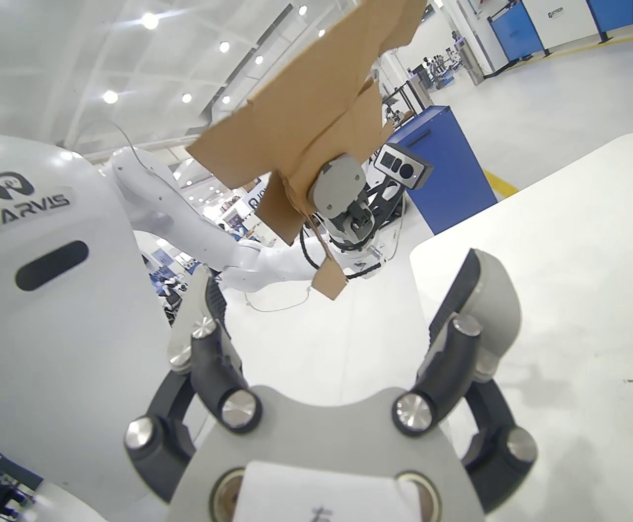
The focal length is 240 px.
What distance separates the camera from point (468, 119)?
3981 millimetres

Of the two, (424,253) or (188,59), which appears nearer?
(424,253)

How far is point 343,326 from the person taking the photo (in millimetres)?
1712

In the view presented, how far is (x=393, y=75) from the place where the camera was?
575.7 cm

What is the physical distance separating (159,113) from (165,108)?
0.162 m

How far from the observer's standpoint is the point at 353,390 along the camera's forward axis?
123.8 centimetres

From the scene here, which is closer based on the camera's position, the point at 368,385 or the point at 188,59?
the point at 368,385

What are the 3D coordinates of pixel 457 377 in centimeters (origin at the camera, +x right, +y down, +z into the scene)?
(3.6, 3.3, 6.2)

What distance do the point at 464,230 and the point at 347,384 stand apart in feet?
3.446

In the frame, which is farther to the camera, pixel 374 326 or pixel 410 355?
pixel 374 326

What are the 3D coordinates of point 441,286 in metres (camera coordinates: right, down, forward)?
(0.257, 0.075, 0.514)

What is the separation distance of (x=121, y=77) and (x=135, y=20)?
2.863ft

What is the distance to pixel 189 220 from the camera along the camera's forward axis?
1.502 feet

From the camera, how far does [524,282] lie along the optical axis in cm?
40.1

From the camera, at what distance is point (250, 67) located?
5085mm

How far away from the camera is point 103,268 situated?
9.73 inches

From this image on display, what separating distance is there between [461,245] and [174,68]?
5518 mm

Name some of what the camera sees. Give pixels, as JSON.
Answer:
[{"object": "carton", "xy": [316, 119]}]
